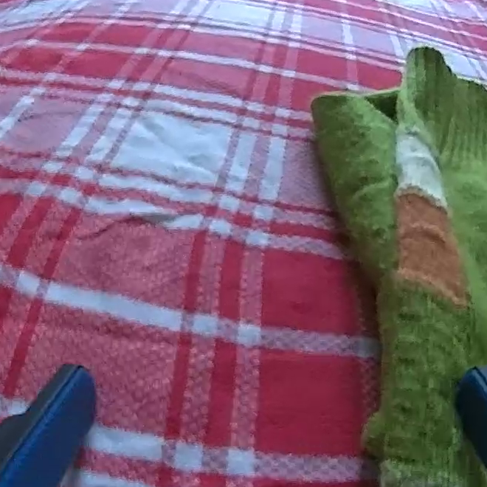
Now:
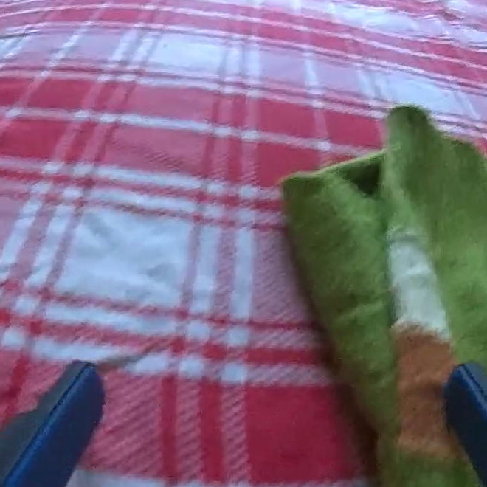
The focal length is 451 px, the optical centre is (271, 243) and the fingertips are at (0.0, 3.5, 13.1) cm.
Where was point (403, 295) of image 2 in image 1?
[405, 167]
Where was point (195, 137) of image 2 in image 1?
[240, 71]
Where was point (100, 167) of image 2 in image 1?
[156, 86]
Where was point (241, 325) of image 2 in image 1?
[268, 204]
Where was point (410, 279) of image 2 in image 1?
[412, 158]
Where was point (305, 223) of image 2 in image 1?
[327, 130]
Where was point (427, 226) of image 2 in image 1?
[434, 136]
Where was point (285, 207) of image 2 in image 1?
[314, 125]
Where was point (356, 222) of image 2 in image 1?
[370, 127]
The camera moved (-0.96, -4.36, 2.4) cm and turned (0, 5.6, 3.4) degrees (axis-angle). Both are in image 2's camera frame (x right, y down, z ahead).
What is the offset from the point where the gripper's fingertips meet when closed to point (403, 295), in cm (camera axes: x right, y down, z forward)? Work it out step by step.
In image 1: (405, 167)
Lens distortion: small
Without the rotation = (405, 167) rotated by (0, -5.6, -3.4) degrees = (354, 162)
Disparity in y = 162 - 295 = -133 px
Pixels from centre = 162 - 243 = -81 px
Depth = (focal length × move down - pixels from centre × move ahead) / disparity = (451 × (-4.36) - (-81) × 2.4) / (-133) = (-1966.36 - (-194.4)) / (-133) = -1771.96 / (-133) = 13.3 cm
Right of the camera ≈ 4.1 cm
Down from the camera ≈ 1.6 cm
Offset = (right, down, depth) - fingertips = (4.1, 1.6, 13.3) - (0.0, 3.5, 13.1) = (4.1, -1.9, 0.2) cm
If I closed now, would that point be between the fingertips? maybe
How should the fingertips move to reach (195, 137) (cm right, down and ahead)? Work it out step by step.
In image 1: (240, 71)
Lens distortion: too large to triangulate
Depth by eye ≈ 21.5 cm
Right of the camera ≈ -3.8 cm
Down from the camera ≈ -5.2 cm
Offset = (right, down, depth) - fingertips = (-3.8, -5.2, 21.5) - (0.0, 3.5, 13.1) = (-3.8, -8.7, 8.4) cm
If I closed now, would that point be between the fingertips? no
